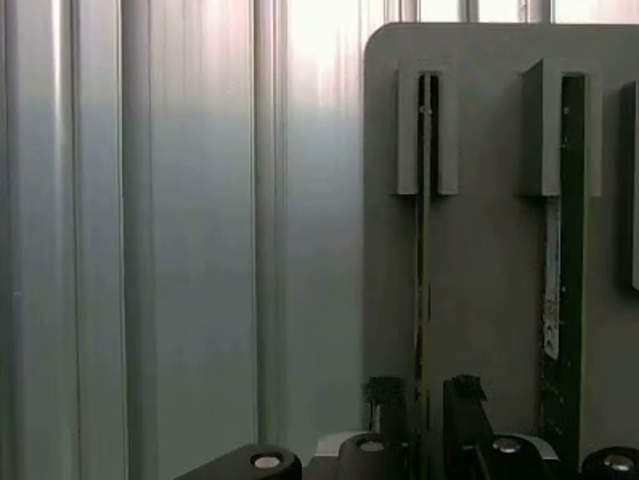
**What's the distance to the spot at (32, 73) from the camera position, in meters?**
Around 0.194 m.

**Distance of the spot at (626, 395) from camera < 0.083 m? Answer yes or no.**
No.

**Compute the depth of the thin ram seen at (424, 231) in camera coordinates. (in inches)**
I'd say 6.0 in.

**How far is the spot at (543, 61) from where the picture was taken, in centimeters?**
15.3 cm from the camera.

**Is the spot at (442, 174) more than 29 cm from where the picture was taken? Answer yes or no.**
No.

